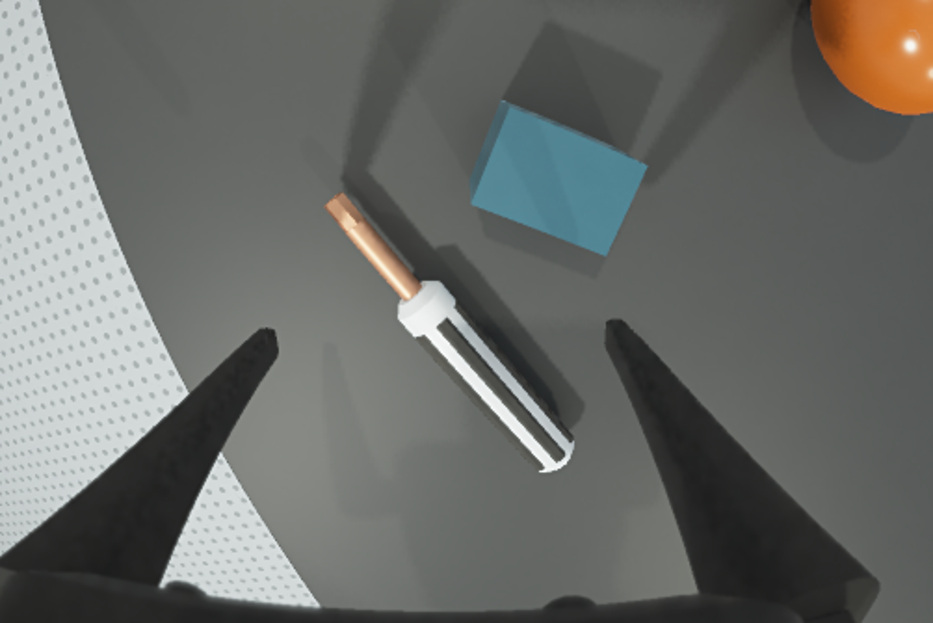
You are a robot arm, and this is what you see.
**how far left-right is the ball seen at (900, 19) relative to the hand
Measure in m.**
right 0.114

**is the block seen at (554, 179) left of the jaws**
No

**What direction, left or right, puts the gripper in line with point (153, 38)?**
left

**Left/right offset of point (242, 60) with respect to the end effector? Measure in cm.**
left 6.0

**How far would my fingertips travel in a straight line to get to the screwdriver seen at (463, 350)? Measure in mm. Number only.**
30

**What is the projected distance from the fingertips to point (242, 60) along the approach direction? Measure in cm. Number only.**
4.1

